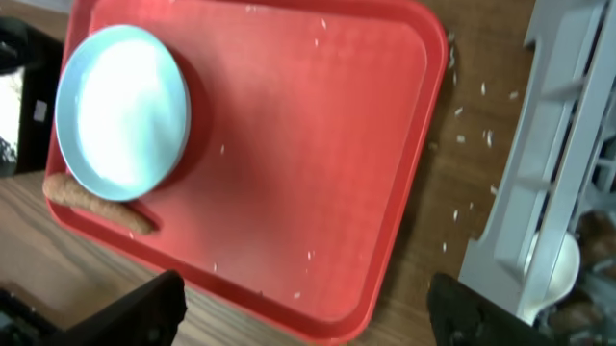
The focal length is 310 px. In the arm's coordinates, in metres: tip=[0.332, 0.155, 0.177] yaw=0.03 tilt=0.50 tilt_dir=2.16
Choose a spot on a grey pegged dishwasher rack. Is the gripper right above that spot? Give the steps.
Grey pegged dishwasher rack: at (559, 173)
Where the gripper would land: (364, 209)
Error right in the picture ≈ 0.101 m
Error up in the picture ≈ 0.035 m
Picture right, in the arm's axes = (cos(yaw), sin(yaw)) = (cos(0.03), sin(0.03)) = (1.000, 0.030)
Picture up, in the arm's axes = (-sin(yaw), cos(yaw)) = (-0.030, 1.000)
Move = error right · picture right + error up · picture up = 0.101 · (1.000, 0.030) + 0.035 · (-0.030, 1.000) = (0.100, 0.038) m
Goal = tip + move = (0.332, 0.155) + (0.100, 0.038) = (0.432, 0.193) m
Distance to move = √(0.100² + 0.038²) = 0.107 m
Lined up (within 0.02 m)? 0.107 ≥ 0.02, so no
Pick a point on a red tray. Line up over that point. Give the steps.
Red tray: at (313, 72)
Where the gripper would land: (364, 209)
Error right in the picture ≈ -0.047 m
Error up in the picture ≈ 0.123 m
Picture right, in the arm's axes = (cos(yaw), sin(yaw)) = (cos(0.03), sin(0.03)) = (1.000, 0.030)
Picture up, in the arm's axes = (-sin(yaw), cos(yaw)) = (-0.030, 1.000)
Move = error right · picture right + error up · picture up = -0.047 · (1.000, 0.030) + 0.123 · (-0.030, 1.000) = (-0.051, 0.122) m
Goal = tip + move = (0.332, 0.155) + (-0.051, 0.122) = (0.281, 0.277) m
Distance to move = √((-0.051)² + 0.122²) = 0.132 m
Lined up before the move (within 0.02 m)? 0.132 ≥ 0.02, so no
